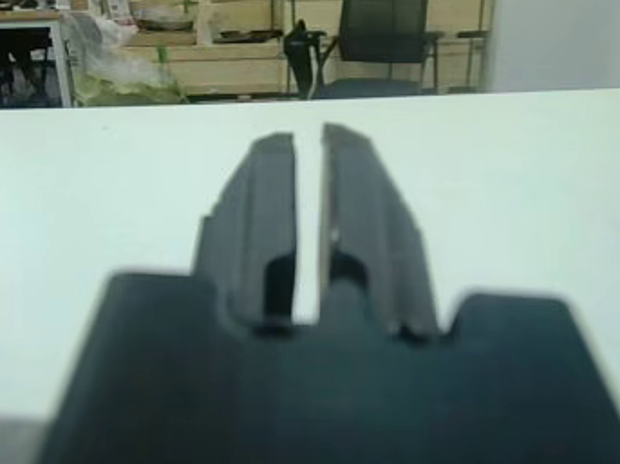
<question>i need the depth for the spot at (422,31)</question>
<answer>216.9 centimeters</answer>
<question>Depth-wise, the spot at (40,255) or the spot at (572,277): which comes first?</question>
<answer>the spot at (572,277)</answer>
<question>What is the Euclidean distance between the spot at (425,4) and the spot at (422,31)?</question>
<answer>10.8 centimeters</answer>
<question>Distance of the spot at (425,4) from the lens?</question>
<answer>213.2 centimeters</answer>
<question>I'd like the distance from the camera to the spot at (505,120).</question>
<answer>55.7 centimeters</answer>
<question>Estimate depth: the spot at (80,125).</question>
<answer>61.3 centimeters</answer>
